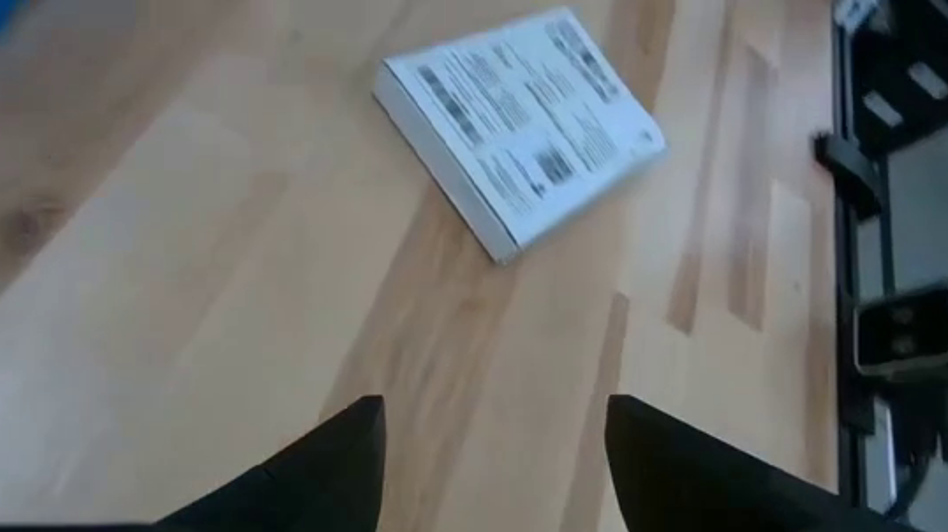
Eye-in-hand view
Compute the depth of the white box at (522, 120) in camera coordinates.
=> I'd say 226 mm.
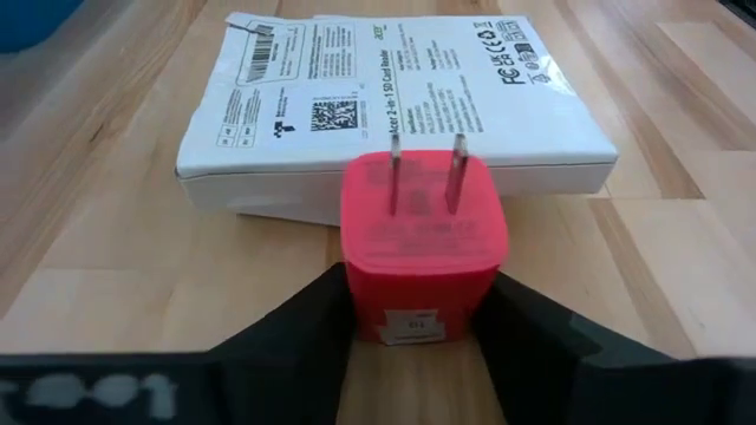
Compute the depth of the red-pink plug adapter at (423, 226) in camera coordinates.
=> I'd say 71 mm.
